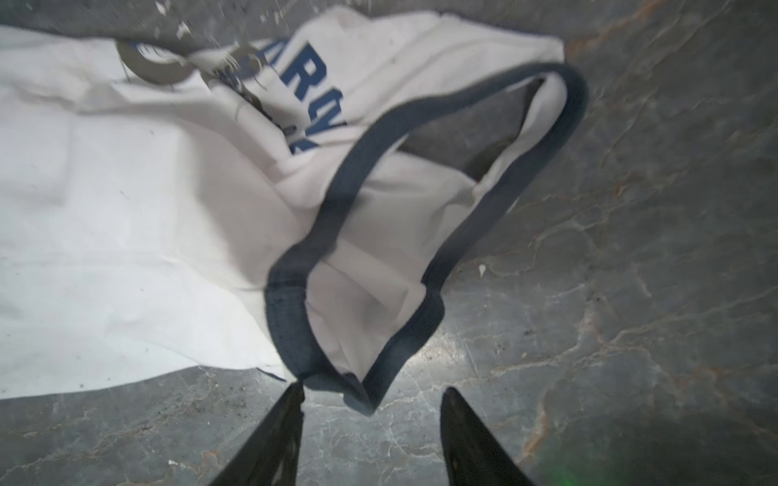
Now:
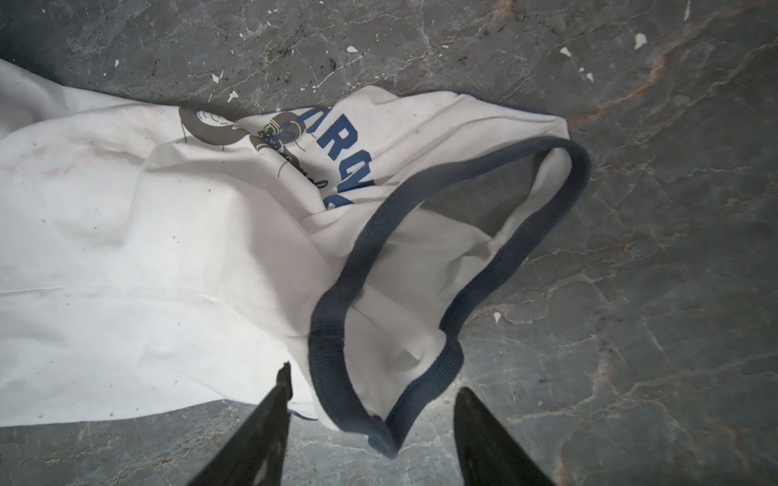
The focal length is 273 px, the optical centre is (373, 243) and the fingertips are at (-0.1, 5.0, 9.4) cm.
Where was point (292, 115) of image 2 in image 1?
[251, 49]
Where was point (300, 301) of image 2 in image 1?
[258, 253]
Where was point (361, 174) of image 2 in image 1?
[331, 114]
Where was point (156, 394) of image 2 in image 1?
[127, 363]
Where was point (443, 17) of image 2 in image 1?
out of view
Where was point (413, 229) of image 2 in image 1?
[391, 176]
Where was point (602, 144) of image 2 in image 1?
[601, 74]
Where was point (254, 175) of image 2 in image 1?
[208, 118]
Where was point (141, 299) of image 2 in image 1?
[97, 264]
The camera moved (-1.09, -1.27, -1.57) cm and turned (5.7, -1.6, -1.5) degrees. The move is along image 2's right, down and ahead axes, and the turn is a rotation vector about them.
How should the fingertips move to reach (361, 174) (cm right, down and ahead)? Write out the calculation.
In image 1: (331, 114)
Lens distortion: small, but non-square pixels can throw off triangulation
Depth ≈ 19.9 cm
Right of the camera ≈ -0.9 cm
Down from the camera ≈ -4.7 cm
From the fingertips = (right, down, depth) - fingertips = (-0.9, -4.7, 19.9) - (-0.1, 5.0, 9.4) = (-0.8, -9.7, 10.5) cm
Between the fingers? no
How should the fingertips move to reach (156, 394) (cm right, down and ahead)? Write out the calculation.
In image 1: (127, 363)
Lens distortion: small
Without the rotation = (127, 363) rotated by (-5.7, 1.6, 1.5) degrees = (126, 387)
Parallax in x = 126 - 156 = -30 px
Pixels from centre = 126 - 373 = -247 px
Depth = (focal length × move right - pixels from centre × move ahead) / parallax = (273 × (-1.09) - (-247) × (-1.57)) / (-30) = (-297.57 - 387.79) / (-30) = -685.36 / (-30) = 22.8 cm
Right of the camera ≈ -18.1 cm
Down from the camera ≈ 11.8 cm
From the fingertips = (right, down, depth) - fingertips = (-18.1, 11.8, 22.8) - (-0.1, 5.0, 9.4) = (-18.0, 6.8, 13.4) cm
Between the fingers? no
